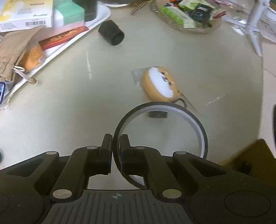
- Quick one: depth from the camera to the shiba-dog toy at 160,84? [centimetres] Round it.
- 29 centimetres, roughly.
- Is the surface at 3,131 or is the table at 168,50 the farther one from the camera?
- The table at 168,50 sits farther back.
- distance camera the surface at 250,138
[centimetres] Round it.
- It's roughly 32 centimetres from the lens.
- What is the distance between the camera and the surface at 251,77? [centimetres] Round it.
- The camera is 42 centimetres from the surface at 251,77.
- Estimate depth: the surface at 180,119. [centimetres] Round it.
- It's roughly 32 centimetres from the lens.
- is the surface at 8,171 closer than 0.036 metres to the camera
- nope
